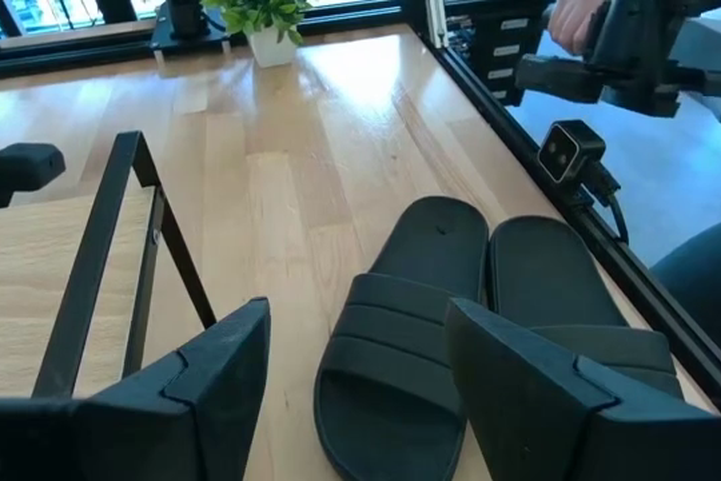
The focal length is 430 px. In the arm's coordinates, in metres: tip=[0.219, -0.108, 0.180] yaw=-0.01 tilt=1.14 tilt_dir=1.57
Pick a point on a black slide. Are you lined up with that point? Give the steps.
Black slide: at (390, 418)
Spot straight below the gripper: below the picture
Error right in the picture ≈ 0.034 m
Error up in the picture ≈ 0.045 m
Picture right, in the arm's axes = (cos(yaw), sin(yaw)) = (cos(-0.01), sin(-0.01)) = (1.000, -0.010)
Picture up, in the arm's axes = (-sin(yaw), cos(yaw)) = (0.010, 1.000)
Move = error right * picture right + error up * picture up = 0.034 * (1.000, -0.010) + 0.045 * (0.010, 1.000) = (0.034, 0.045) m
Target = tip + move = (0.219, -0.108) + (0.034, 0.045) = (0.253, -0.063) m
Distance to move = sqrt(0.034^2 + 0.045^2) = 0.056 m
Lined up (within 0.02 m)? 0.056 >= 0.02, so no
